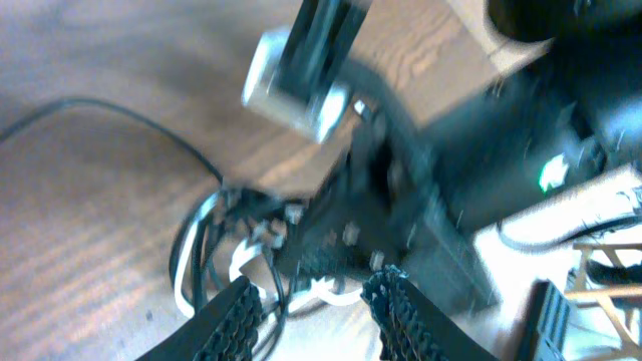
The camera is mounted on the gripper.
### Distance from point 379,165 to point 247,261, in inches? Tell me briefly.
8.2 inches or so.

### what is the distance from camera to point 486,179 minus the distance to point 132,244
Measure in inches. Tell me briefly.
Something like -5.8 inches.

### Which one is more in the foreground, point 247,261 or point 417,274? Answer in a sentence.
The nearer one is point 417,274.

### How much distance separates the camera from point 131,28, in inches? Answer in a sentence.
Point 131,28 sits about 13.0 inches away.

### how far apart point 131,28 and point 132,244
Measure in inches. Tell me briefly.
~8.7 inches

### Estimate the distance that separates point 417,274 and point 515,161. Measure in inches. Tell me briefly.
2.3 inches

